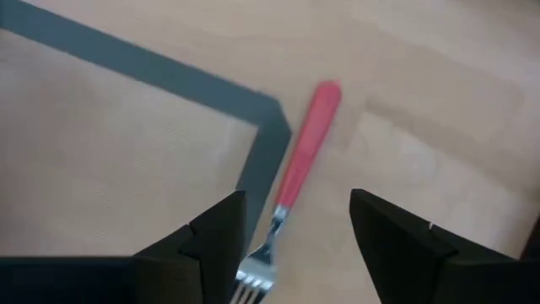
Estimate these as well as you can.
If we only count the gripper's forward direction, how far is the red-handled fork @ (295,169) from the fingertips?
Around 9.1 centimetres to go.
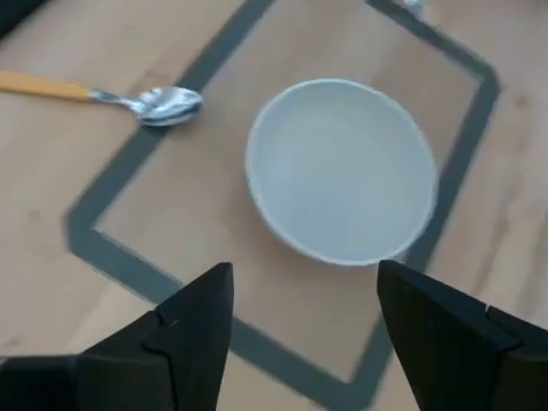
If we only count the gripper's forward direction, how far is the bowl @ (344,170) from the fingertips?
Around 23.7 centimetres to go.
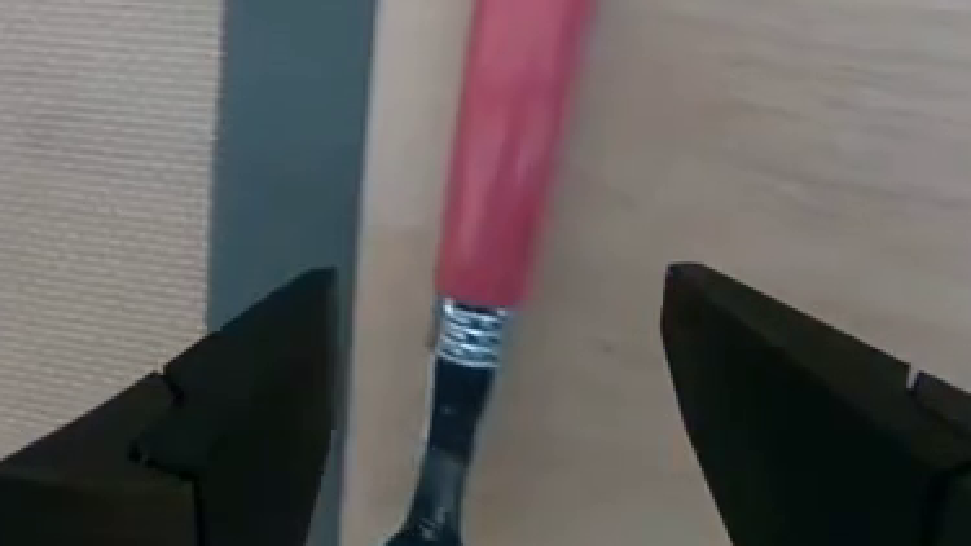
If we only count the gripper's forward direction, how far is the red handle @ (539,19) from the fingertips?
Around 2.8 centimetres to go.
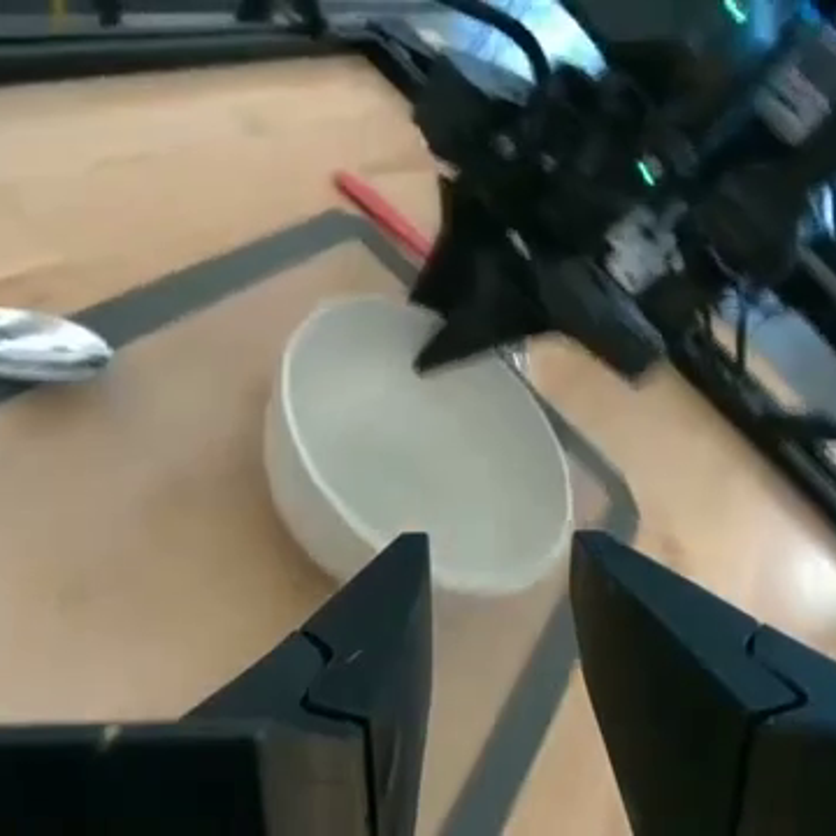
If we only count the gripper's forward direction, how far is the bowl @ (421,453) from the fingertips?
Around 25.0 centimetres to go.
